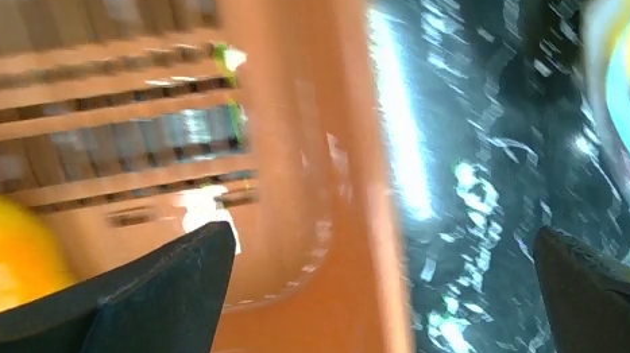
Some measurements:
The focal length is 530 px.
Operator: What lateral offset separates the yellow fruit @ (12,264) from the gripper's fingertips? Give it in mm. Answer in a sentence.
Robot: The off-center distance of the yellow fruit @ (12,264) from the gripper centerline is 198 mm to the left.
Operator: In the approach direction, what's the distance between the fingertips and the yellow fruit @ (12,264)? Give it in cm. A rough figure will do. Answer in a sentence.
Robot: Along where the gripper points, the separation between its tips and the yellow fruit @ (12,264) is 6 cm.
